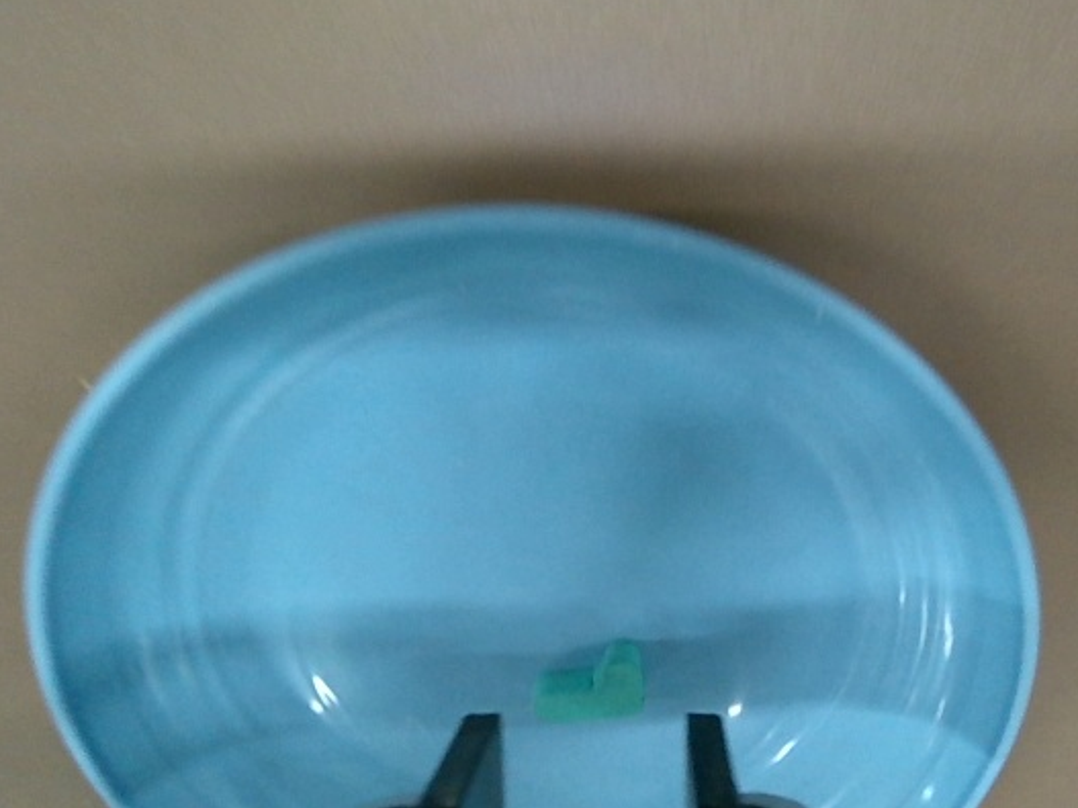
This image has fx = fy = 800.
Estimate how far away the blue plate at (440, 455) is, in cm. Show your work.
Real size ≈ 18.4 cm
Opposite edges: (27, 572), (1034, 572)
Apparent size = 1034 - 27 = 1007 px
Depth = focal length × real size / apparent size = 800 × 18.4 / 1007 = 14.6 cm
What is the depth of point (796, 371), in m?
0.14
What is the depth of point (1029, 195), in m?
0.14
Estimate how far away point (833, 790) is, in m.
0.19
